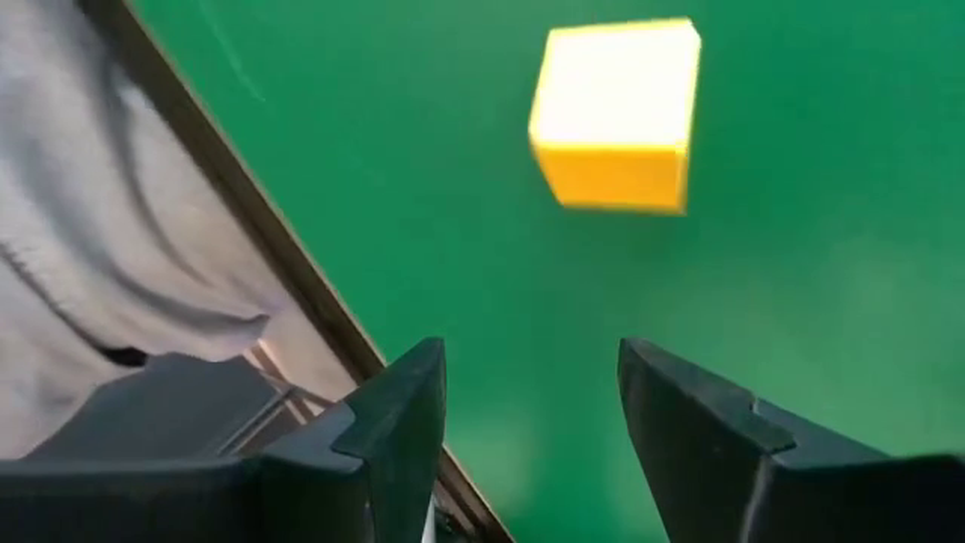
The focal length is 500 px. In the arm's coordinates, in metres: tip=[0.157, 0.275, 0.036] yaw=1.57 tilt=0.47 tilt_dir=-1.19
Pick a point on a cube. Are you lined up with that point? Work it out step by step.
Cube: at (618, 112)
Where the gripper would land: (597, 264)
Offset right in the picture: about 0.004 m
Offset up in the picture: about 0.047 m
Picture right, in the arm's axes = (cos(yaw), sin(yaw)) = (cos(1.57), sin(1.57)) = (0.001, 1.000)
Picture up, in the arm's axes = (-sin(yaw), cos(yaw)) = (-1.000, 0.001)
Move = offset right * picture right + offset up * picture up = 0.004 * (0.001, 1.000) + 0.047 * (-1.000, 0.001) = (-0.047, 0.004) m
Goal = tip + move = (0.157, 0.275) + (-0.047, 0.004) = (0.110, 0.279) m
Distance to move = sqrt((-0.047)^2 + 0.004^2) = 0.047 m
Lined up (within 0.02 m)? 0.047 >= 0.02, so no
